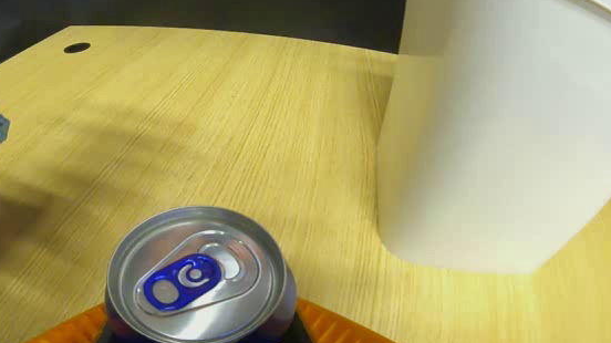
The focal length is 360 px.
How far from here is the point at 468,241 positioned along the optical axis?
8.90 inches

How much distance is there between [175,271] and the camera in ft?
0.327

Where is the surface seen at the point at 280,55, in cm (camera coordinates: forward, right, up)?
(49.2, -2.9, 19.0)

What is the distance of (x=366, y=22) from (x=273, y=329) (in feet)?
1.823

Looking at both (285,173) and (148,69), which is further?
(148,69)

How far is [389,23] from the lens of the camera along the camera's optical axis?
530mm

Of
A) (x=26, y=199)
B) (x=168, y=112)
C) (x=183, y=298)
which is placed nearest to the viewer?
(x=183, y=298)

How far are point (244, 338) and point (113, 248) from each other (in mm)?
172

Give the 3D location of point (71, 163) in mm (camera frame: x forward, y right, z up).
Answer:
(275, -214, 7)

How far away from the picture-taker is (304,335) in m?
0.119

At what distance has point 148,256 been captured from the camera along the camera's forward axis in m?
0.102

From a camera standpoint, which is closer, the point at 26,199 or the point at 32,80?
the point at 26,199

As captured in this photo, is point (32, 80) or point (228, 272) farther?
point (32, 80)

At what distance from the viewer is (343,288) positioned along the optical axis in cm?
22.7

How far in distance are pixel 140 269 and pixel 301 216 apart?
0.586 ft

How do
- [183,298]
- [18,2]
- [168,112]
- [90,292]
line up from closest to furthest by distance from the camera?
[183,298], [90,292], [168,112], [18,2]

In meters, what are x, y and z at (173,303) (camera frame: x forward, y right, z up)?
(0.094, -0.037, -0.046)

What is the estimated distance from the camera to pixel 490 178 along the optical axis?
7.49 inches

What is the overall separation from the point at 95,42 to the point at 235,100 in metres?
0.339

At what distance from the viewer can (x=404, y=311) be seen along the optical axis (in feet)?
0.715

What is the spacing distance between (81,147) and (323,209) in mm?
239

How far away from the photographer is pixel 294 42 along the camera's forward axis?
1.771 feet

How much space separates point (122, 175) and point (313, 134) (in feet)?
0.618
